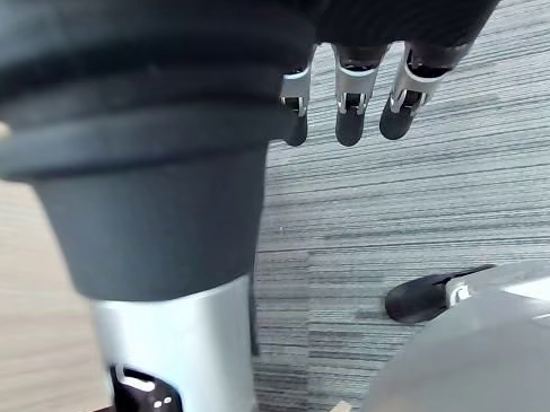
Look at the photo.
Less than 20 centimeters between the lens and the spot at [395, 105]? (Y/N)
Y
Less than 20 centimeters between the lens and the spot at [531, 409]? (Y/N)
Y
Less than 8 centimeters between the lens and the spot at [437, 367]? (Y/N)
N
